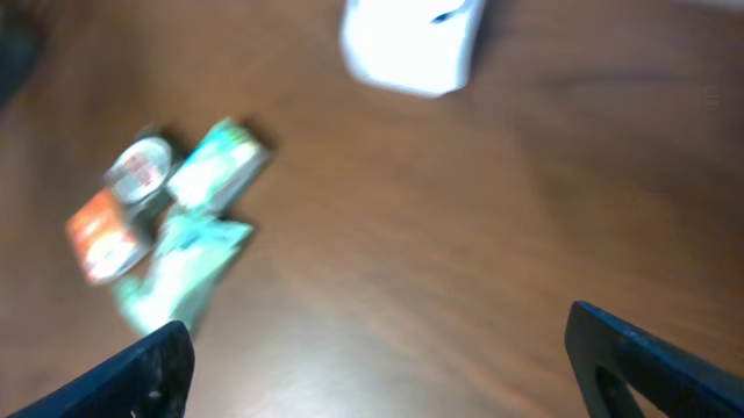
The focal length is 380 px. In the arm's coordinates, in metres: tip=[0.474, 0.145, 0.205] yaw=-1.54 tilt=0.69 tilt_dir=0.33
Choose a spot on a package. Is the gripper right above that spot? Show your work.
Package: pixel (217, 170)
Going straight down, the gripper lands at: (433, 312)
Gap right in the picture ≈ -0.178 m
Gap up in the picture ≈ 0.116 m
Picture right, in the arm's axes = (cos(yaw), sin(yaw)) = (cos(-1.54), sin(-1.54)) = (0.031, -1.000)
Picture up, in the arm's axes = (-sin(yaw), cos(yaw)) = (1.000, 0.031)
Move = gap right × picture right + gap up × picture up = -0.178 × (0.031, -1.000) + 0.116 × (1.000, 0.031) = (0.110, 0.182) m
Target = tip + move = (0.474, 0.145) + (0.110, 0.182) = (0.584, 0.327) m
Length of the move = √(0.110² + 0.182²) = 0.213 m
Lined up (within 0.02 m)? 0.213 ≥ 0.02, so no
